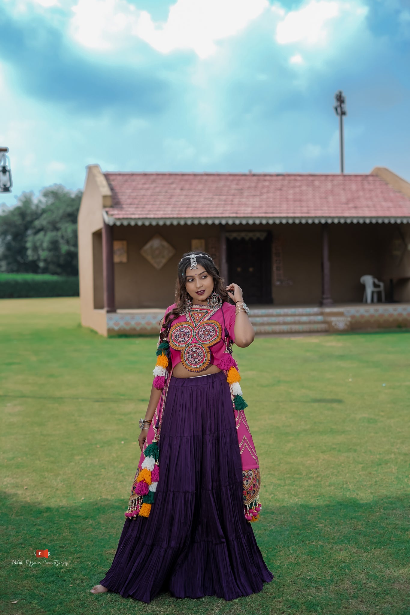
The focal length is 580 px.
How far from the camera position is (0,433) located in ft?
18.2

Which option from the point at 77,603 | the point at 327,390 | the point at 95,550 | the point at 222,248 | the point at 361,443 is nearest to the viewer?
the point at 77,603

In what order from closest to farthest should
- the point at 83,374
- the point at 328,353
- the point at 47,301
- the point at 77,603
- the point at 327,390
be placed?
the point at 77,603 < the point at 327,390 < the point at 83,374 < the point at 328,353 < the point at 47,301

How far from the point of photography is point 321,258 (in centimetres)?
1720

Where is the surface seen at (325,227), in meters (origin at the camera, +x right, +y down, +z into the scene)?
(3.06, -2.02, 14.68)

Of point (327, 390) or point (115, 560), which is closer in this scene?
point (115, 560)

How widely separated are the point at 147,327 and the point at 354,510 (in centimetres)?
1038

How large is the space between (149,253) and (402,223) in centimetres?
706

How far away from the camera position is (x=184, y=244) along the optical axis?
16328mm

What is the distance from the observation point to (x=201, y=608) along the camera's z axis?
2514 millimetres

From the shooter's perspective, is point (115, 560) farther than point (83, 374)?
No

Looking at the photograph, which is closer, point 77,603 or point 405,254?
point 77,603

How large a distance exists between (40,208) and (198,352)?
4902cm

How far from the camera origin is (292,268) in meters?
17.0

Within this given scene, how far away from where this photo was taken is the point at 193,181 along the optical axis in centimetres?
1638

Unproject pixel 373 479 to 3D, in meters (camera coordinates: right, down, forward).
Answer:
(1.20, 1.22, 4.09)

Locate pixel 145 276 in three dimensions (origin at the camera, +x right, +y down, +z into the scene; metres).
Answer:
(-1.68, -0.89, 16.33)

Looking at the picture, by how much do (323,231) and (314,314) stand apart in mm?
2186

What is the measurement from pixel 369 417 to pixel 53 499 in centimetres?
331

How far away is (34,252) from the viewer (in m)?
45.6

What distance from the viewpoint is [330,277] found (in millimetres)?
17172

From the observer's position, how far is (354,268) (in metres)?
17.2

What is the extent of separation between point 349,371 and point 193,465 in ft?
20.4
